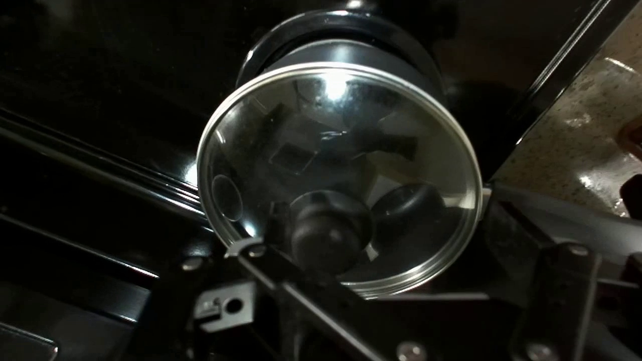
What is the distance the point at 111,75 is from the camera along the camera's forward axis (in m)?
0.336

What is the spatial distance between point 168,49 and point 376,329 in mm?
315

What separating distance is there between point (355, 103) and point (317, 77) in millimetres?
29

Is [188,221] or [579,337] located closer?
[579,337]

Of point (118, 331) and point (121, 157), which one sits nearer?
point (118, 331)

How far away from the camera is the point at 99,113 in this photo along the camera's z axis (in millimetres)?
359

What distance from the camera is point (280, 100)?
8.92 inches

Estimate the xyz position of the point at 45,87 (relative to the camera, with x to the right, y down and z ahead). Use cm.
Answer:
(-26.5, -9.0, 35.2)

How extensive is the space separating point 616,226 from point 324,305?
23.6cm

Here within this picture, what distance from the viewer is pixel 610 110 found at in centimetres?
35.0

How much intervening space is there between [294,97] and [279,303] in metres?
0.153

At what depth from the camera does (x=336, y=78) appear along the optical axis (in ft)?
0.689

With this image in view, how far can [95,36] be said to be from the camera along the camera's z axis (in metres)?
0.318

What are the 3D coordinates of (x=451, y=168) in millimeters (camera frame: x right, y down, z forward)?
(80, -9, 231)

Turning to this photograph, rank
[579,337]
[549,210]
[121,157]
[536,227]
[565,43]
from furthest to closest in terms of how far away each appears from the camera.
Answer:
[121,157] → [565,43] → [549,210] → [536,227] → [579,337]

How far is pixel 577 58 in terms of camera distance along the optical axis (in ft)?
0.897

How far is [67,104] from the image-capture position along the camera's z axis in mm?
358
